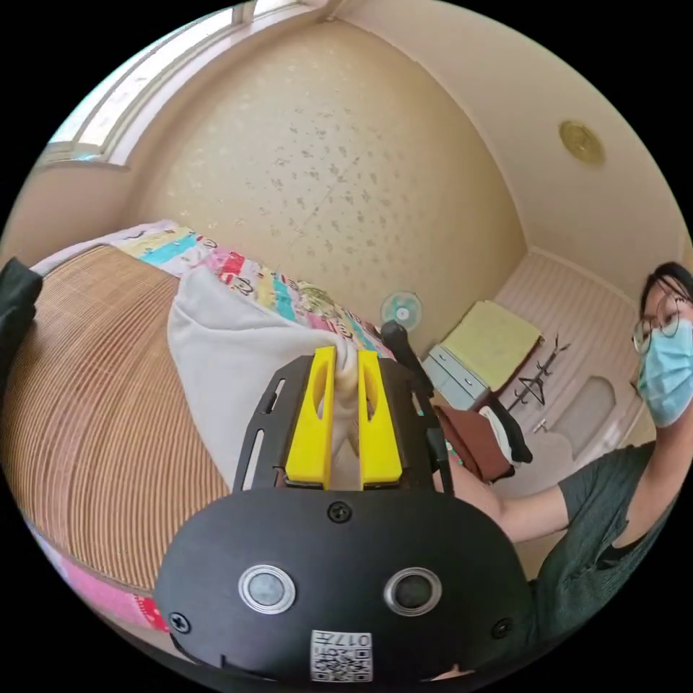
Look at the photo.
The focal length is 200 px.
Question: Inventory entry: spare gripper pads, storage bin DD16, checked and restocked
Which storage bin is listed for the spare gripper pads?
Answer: Bin DD16

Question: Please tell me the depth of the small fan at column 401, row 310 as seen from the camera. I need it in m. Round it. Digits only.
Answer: 1.8

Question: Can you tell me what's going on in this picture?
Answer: A black gripper with yellow jaws is holding a pale cloth over a bed, while a person stands to the right in a room with patterned wallpaper.

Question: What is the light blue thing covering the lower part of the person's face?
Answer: It is a disposable face mask.

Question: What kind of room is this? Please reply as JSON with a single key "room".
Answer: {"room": "bedroom"}

